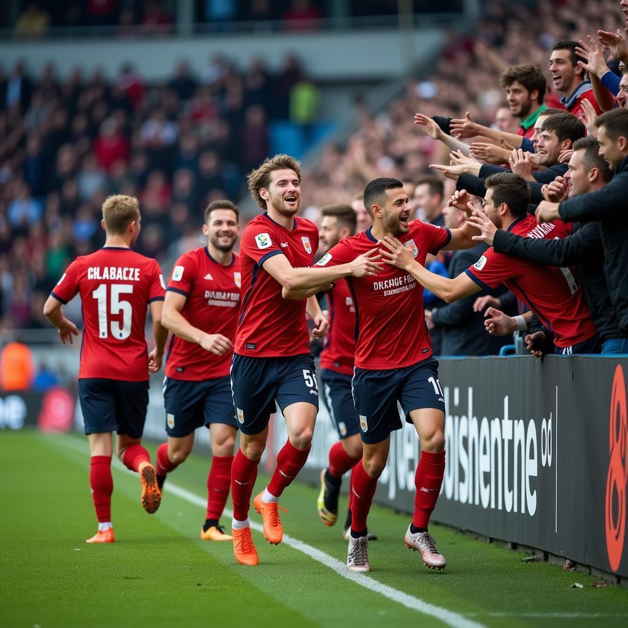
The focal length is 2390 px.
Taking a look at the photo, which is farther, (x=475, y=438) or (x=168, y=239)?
(x=168, y=239)

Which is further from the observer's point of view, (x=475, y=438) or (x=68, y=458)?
(x=68, y=458)

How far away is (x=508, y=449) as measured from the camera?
16672 mm

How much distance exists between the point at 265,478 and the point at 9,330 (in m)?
23.3

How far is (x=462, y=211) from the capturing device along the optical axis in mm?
17594

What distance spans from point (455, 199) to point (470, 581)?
2792 mm

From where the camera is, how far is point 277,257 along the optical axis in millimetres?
14828

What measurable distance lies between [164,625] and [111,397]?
23.9ft

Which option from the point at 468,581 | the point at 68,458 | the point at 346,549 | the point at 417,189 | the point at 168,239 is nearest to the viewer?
the point at 468,581

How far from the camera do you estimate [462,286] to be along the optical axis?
1444 cm

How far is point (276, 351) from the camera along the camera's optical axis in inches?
604

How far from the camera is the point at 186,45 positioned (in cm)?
6444

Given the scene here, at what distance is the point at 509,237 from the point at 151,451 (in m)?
25.0

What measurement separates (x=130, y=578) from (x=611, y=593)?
3.07m

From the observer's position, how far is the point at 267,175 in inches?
609

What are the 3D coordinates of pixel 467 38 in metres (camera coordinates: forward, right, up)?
(50.00, 3.20, 5.76)

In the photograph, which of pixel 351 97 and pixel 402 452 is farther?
pixel 351 97

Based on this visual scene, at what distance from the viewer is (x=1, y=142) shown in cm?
6206

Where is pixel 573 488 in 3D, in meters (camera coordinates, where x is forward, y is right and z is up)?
(14.37, 1.56, -1.05)

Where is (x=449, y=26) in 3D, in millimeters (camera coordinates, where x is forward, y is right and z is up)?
(59656, 3376, 7173)

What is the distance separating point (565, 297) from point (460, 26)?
42246 millimetres

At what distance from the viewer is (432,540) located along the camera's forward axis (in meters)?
14.6

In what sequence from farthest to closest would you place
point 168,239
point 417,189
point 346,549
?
1. point 168,239
2. point 417,189
3. point 346,549
